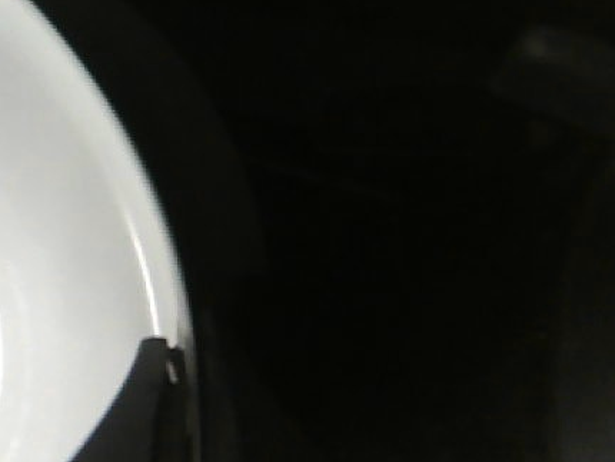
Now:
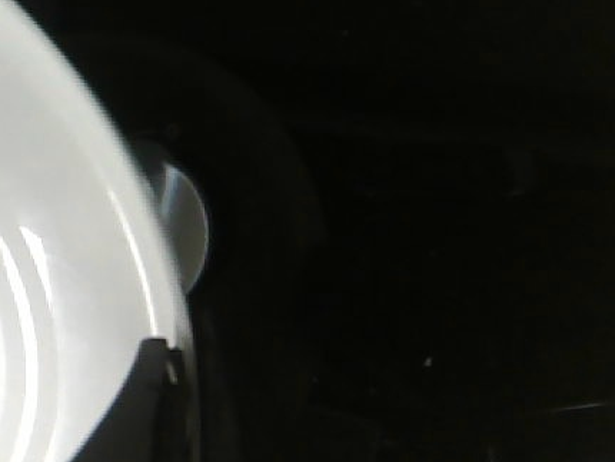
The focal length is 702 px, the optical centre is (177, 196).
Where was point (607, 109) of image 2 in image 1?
out of view
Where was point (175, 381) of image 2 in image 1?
on the gripper
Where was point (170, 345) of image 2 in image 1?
on the gripper
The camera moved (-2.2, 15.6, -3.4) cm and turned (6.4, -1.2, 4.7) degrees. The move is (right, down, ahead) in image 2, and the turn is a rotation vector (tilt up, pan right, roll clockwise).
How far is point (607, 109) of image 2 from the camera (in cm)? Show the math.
Same point in image 1: out of view, so can't triangulate
Depth by eye ~ 14.6 cm
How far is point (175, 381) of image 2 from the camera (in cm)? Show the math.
Same point in image 1: it moves with the camera, so can't triangulate
Depth by eye ~ 9.6 cm
